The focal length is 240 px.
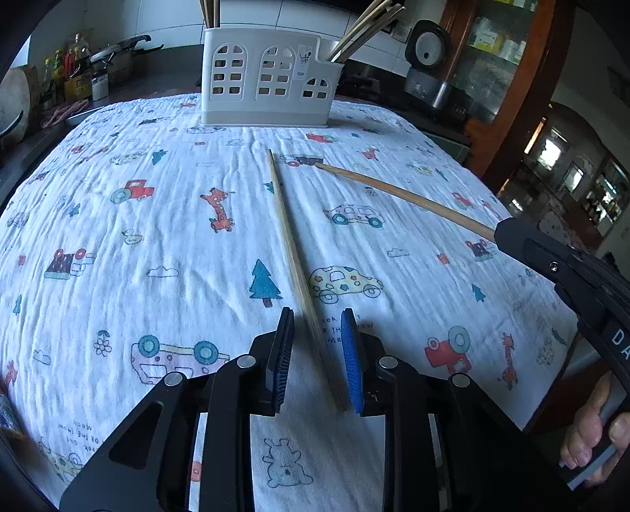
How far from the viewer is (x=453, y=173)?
0.347m

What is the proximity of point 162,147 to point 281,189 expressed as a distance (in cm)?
16.2

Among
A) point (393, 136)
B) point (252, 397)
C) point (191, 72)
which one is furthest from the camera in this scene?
point (191, 72)

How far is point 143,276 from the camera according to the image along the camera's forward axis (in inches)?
4.72

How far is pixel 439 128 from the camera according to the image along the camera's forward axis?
78.6 centimetres

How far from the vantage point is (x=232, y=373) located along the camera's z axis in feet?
0.229

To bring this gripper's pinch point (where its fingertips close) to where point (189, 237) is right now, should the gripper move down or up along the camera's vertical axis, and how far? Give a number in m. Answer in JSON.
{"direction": "up", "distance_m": 0.046}

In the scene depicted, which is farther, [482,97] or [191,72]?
[482,97]

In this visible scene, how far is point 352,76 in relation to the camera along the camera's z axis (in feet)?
2.497

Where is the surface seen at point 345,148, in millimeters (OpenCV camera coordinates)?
(36, -135, 287)

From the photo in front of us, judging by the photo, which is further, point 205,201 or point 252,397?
point 205,201

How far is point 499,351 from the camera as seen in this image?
13.8 cm

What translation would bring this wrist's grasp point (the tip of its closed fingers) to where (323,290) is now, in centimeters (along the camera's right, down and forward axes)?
(0.4, -1.3, 1.4)

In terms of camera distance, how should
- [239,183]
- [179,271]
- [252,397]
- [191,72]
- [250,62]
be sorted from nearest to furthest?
[252,397], [179,271], [239,183], [250,62], [191,72]

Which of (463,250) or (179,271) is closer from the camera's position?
(179,271)

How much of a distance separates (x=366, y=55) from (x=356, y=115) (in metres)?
0.888

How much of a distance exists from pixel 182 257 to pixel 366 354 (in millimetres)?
121

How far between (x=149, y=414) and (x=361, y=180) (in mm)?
230

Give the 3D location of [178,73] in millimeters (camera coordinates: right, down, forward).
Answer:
(-548, -715, 637)

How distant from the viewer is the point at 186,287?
125mm

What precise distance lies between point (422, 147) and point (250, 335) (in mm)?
453

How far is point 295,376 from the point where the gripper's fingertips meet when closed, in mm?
35

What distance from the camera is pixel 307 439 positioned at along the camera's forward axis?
88 millimetres

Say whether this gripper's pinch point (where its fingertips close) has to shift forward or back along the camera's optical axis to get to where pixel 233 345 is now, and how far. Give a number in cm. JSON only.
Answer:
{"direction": "back", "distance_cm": 1.9}

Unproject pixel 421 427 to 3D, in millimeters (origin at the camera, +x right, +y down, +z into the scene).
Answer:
(28, 46, 49)

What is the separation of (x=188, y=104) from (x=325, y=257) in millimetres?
407

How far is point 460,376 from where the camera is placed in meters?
0.065
